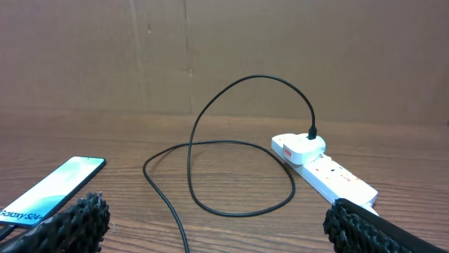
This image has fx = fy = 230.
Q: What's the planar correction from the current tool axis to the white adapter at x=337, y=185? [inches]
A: 6.7 inches to the right, 5.9 inches down
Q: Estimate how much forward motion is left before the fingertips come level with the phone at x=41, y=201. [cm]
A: Roughly 19.0 centimeters
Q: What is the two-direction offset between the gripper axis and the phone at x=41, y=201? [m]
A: 0.276 meters to the left, 0.175 meters down
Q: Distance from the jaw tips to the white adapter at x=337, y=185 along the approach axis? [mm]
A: Roughly 200 millimeters
